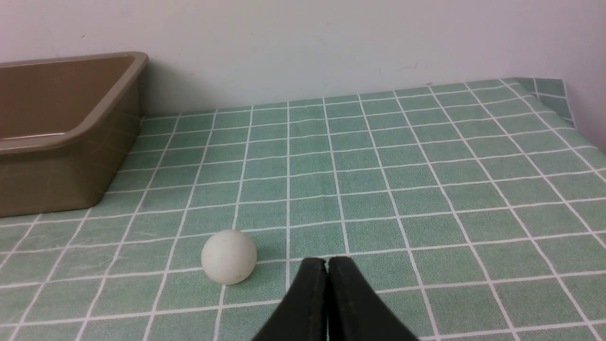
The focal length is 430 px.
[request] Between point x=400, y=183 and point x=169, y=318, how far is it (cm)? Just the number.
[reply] 23.7
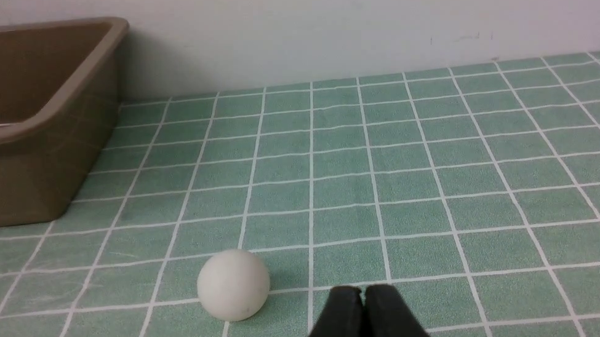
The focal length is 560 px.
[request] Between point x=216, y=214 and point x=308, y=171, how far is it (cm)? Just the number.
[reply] 8.2
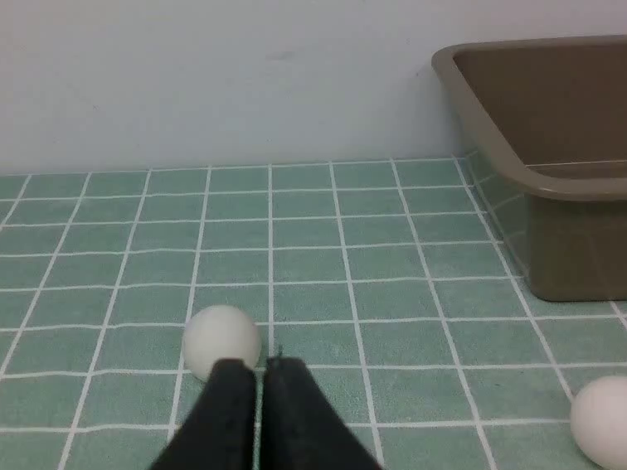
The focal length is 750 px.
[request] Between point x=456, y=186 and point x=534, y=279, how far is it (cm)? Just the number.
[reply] 13.2
